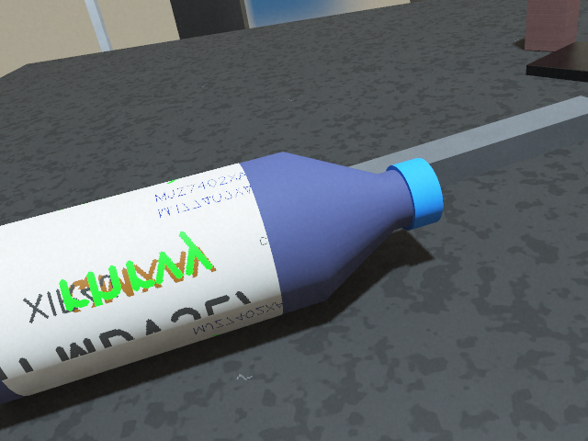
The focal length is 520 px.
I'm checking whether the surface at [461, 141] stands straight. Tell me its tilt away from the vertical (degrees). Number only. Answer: 90
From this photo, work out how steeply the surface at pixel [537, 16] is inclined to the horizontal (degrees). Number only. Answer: 90
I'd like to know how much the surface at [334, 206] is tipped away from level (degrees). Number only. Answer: 56
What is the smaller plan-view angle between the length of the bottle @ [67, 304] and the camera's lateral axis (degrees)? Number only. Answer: 17
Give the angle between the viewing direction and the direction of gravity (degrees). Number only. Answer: 60
